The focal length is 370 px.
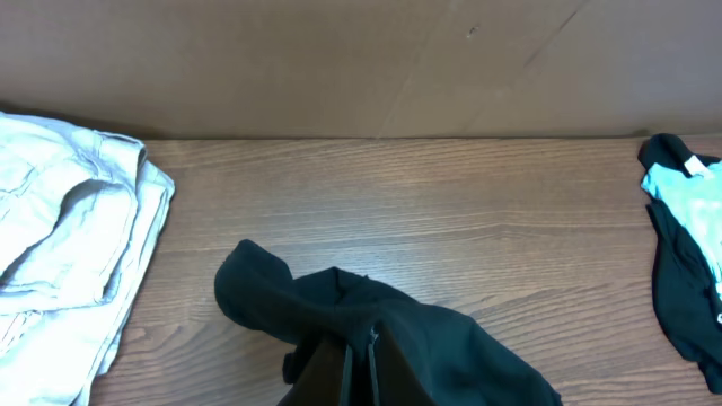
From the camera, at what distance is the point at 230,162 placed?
52.1 cm

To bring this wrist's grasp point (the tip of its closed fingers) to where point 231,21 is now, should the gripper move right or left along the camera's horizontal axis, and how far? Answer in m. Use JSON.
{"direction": "left", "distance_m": 0.117}

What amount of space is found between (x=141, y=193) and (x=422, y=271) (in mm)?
366

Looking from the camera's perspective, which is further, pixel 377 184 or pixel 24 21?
pixel 377 184

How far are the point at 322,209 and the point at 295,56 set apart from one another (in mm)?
210

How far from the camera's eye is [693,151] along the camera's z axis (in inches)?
27.22

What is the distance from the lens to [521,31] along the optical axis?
0.375 m

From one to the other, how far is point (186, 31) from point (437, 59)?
25.5 centimetres

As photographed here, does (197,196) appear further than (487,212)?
No

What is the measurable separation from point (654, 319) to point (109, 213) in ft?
2.428

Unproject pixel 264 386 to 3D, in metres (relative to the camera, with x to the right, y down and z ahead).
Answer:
(-0.112, 0.210, 0.419)

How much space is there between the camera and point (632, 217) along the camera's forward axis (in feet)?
1.987

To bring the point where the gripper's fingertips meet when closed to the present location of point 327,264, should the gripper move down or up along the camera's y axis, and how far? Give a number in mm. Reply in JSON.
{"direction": "down", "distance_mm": 47}

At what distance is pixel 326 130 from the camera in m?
0.537

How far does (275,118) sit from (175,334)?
0.963ft

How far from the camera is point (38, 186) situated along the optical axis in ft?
1.163

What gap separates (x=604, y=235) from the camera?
1.908 ft

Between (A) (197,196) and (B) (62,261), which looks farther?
(A) (197,196)

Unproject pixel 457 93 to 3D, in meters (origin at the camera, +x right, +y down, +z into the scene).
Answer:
(0.124, -0.145, 0.478)

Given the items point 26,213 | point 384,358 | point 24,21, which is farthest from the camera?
point 26,213

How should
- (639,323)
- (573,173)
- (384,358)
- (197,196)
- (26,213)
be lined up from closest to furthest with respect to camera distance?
(384,358) < (26,213) < (197,196) < (639,323) < (573,173)

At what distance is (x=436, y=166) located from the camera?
0.578 meters

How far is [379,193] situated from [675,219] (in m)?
0.493

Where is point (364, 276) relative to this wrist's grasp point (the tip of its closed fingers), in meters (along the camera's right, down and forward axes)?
(0.004, 0.063, 0.392)

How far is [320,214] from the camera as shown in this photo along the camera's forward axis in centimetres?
51.3

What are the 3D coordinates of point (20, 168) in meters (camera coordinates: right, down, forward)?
(-0.338, -0.035, 0.359)

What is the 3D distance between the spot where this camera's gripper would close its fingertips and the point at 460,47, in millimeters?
374
